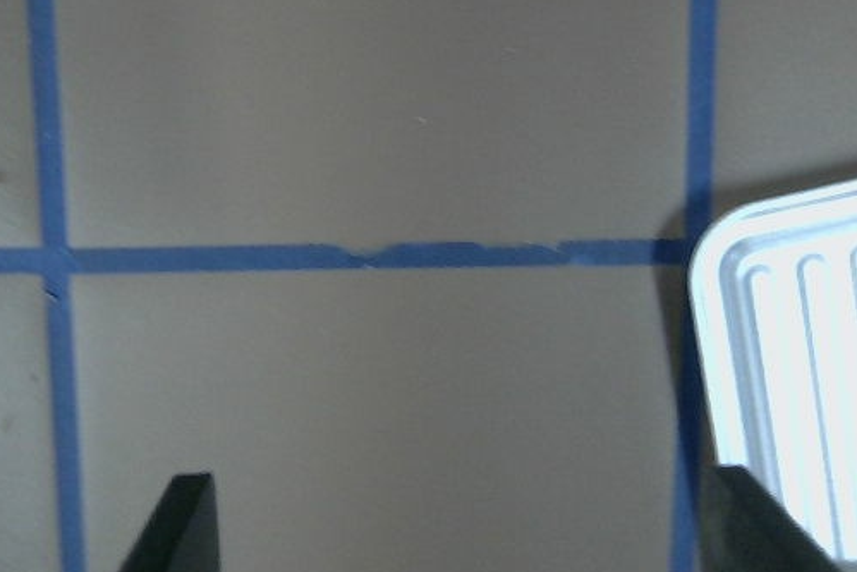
you need to point at the silver ribbed metal tray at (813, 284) - up or down in your camera picture? up
